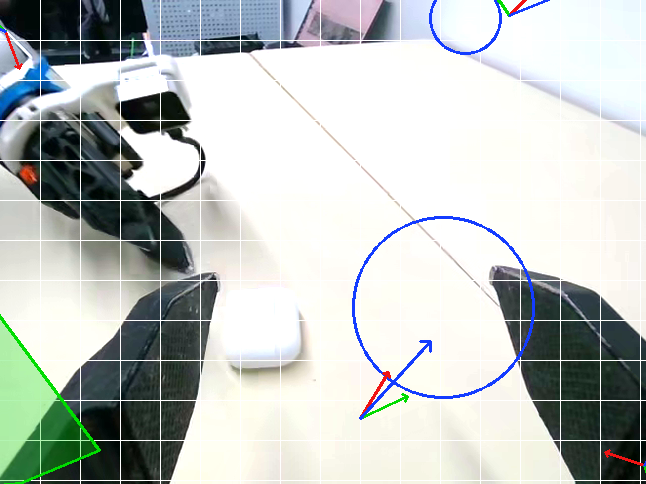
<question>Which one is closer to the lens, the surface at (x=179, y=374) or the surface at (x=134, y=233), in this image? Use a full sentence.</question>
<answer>Of the two, the surface at (x=179, y=374) and the surface at (x=134, y=233), the one nearest the camera is the surface at (x=179, y=374).</answer>
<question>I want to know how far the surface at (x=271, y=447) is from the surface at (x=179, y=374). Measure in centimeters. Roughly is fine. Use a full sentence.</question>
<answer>The surface at (x=179, y=374) lies at a distance from the surface at (x=271, y=447) of about 12 cm.</answer>
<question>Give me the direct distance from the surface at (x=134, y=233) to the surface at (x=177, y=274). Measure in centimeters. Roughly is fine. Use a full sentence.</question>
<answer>The distance separating the surface at (x=134, y=233) and the surface at (x=177, y=274) is roughly 4 cm.</answer>
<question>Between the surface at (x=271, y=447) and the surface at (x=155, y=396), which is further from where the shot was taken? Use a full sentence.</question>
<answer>As for the surface at (x=155, y=396) and the surface at (x=271, y=447), the farther away is the surface at (x=271, y=447).</answer>
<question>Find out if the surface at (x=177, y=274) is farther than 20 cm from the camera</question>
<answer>yes</answer>
